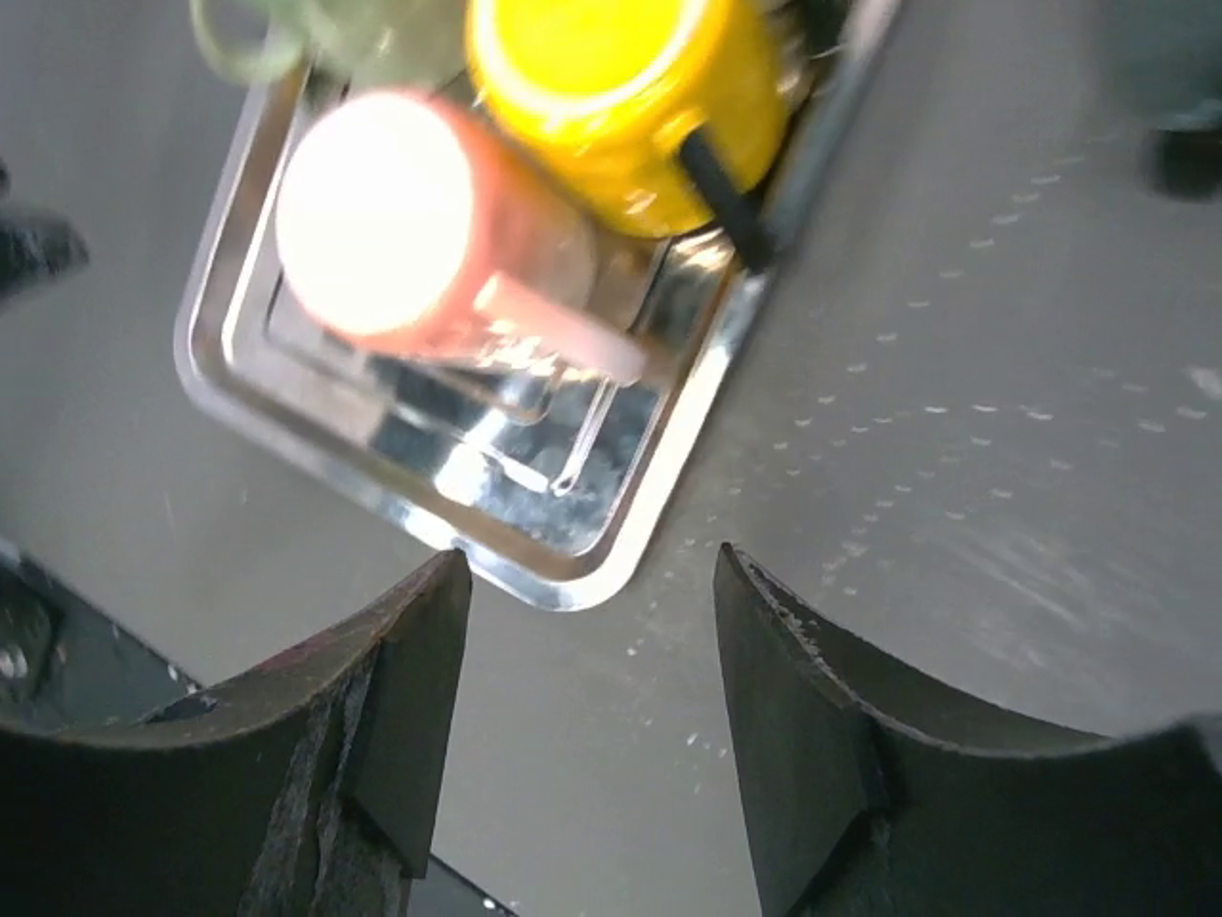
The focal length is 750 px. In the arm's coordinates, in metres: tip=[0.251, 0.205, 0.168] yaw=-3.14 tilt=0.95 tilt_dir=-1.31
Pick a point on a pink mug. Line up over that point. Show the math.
Pink mug: at (413, 230)
Spot straight below the gripper: (724, 528)
Gap right in the picture ≈ -0.077 m
Gap up in the picture ≈ 0.093 m
Picture right, in the arm's axes = (cos(yaw), sin(yaw)) = (cos(-3.14), sin(-3.14)) = (-1.000, -0.002)
Picture up, in the arm's axes = (-sin(yaw), cos(yaw)) = (0.002, -1.000)
Move = gap right × picture right + gap up × picture up = -0.077 × (-1.000, -0.002) + 0.093 × (0.002, -1.000) = (0.077, -0.093) m
Target = tip + move = (0.251, 0.205) + (0.077, -0.093) = (0.328, 0.112) m
Distance to move = √(0.077² + (-0.093)²) = 0.121 m
Lined up to begin with (within 0.02 m)? 0.121 ≥ 0.02, so no
